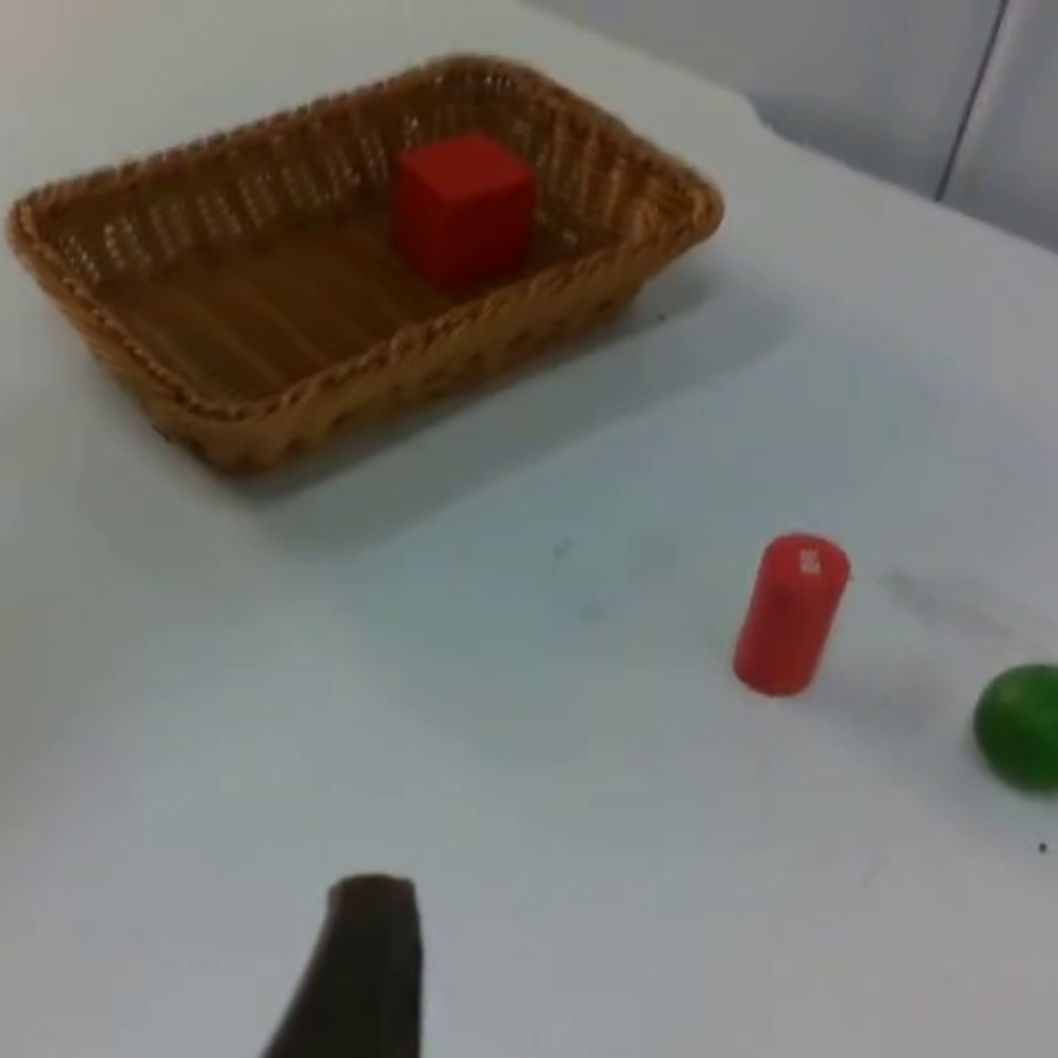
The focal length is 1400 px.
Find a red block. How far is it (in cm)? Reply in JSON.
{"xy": [461, 194], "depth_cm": 64.5}
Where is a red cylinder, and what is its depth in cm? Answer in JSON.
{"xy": [803, 573], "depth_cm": 48.5}
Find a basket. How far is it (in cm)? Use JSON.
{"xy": [226, 270], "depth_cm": 69.7}
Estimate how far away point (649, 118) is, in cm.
83.3
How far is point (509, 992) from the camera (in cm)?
43.9
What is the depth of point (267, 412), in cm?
54.9
